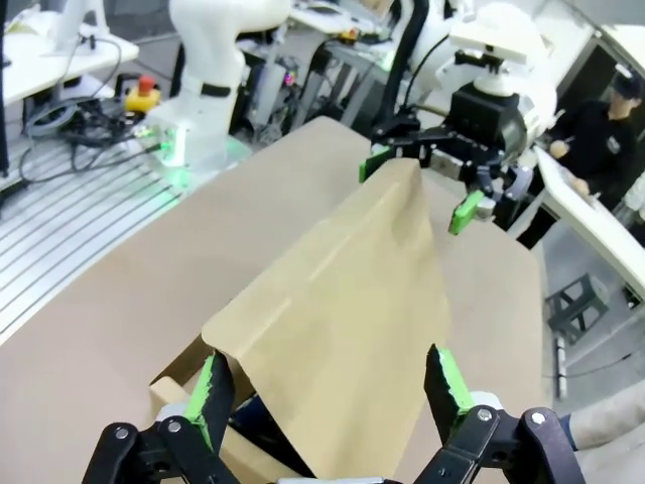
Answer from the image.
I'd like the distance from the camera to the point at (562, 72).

4.386 m

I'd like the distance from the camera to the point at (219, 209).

0.477 m

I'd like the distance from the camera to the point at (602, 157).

1.336 m

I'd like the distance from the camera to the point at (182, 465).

0.082 m

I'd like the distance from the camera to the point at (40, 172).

0.554 m

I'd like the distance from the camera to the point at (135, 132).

0.621 m

